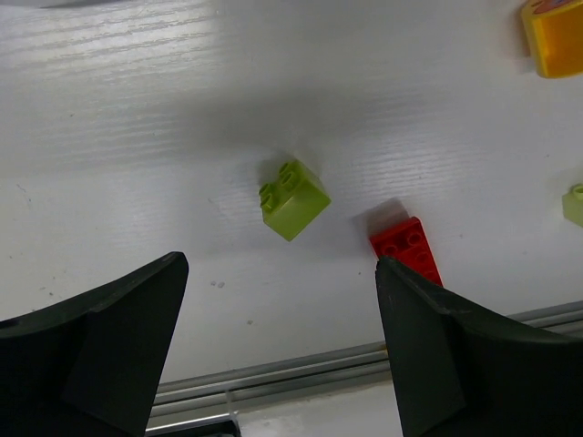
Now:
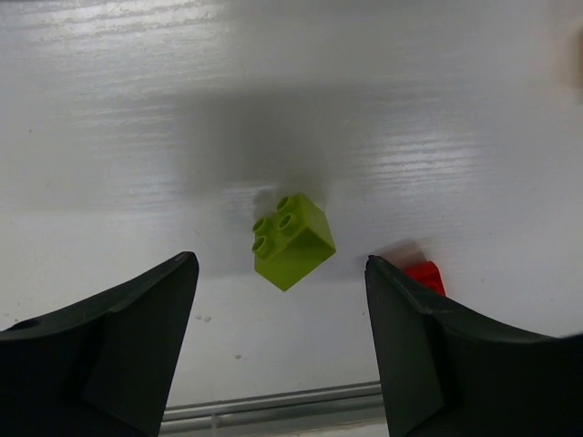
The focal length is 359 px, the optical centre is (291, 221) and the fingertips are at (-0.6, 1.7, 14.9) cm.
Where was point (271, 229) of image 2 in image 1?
[275, 189]
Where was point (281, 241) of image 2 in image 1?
[284, 197]
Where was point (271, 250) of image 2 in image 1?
[276, 205]
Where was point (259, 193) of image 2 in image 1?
[262, 163]
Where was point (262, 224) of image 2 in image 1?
[267, 187]
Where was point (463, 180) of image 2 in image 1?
[436, 150]
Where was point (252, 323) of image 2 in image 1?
[261, 287]
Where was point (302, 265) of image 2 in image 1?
[304, 214]
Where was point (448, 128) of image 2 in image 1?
[420, 114]
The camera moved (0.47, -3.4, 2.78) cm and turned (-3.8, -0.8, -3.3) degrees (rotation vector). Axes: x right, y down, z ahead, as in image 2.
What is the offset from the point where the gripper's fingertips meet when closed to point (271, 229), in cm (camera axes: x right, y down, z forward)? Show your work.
Same point in image 1: (275, 189)
Lens distortion: small
With the camera's turn undone = (275, 189) rotated by (3.8, 0.8, 3.3) degrees = (282, 164)
Parallax in y = 164 - 229 = -65 px
Pixels from centre = 164 - 221 = -57 px
Depth = (focal length * move down - pixels from centre * move ahead) / parallax = (359 * (-3.4) - (-57) * 2.78) / (-65) = (-1220.6 - (-158.46)) / (-65) = -1062.14 / (-65) = 16.3 cm
Right of the camera = (x - centre x) * depth / focal length = (271 - 291) * 16.3 / 359 = -0.9 cm
Down from the camera = (y - centre y) * depth / focal length = (229 - 221) * 16.3 / 359 = 0.4 cm
Offset = (right, down, depth) - fingertips = (-0.9, 0.4, 16.3) - (-0.6, 1.7, 14.9) = (-0.3, -1.3, 1.4) cm
Between the fingers? no
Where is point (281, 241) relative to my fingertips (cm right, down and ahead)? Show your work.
Same point in image 1: (284, 197)
Lens distortion: small
With the camera's turn undone = (284, 197) rotated by (3.8, 0.8, 3.3) degrees = (291, 173)
Parallax in y = 173 - 241 = -68 px
Pixels from centre = 173 - 221 = -48 px
Depth = (focal length * move down - pixels from centre * move ahead) / parallax = (359 * (-3.4) - (-48) * 2.78) / (-68) = (-1220.6 - (-133.44)) / (-68) = -1087.16 / (-68) = 16.0 cm
Right of the camera = (x - centre x) * depth / focal length = (281 - 291) * 16.0 / 359 = -0.4 cm
Down from the camera = (y - centre y) * depth / focal length = (241 - 221) * 16.0 / 359 = 0.9 cm
Offset = (right, down, depth) - fingertips = (-0.4, 0.9, 16.0) - (-0.6, 1.7, 14.9) = (0.2, -0.8, 1.1) cm
Between the fingers? maybe
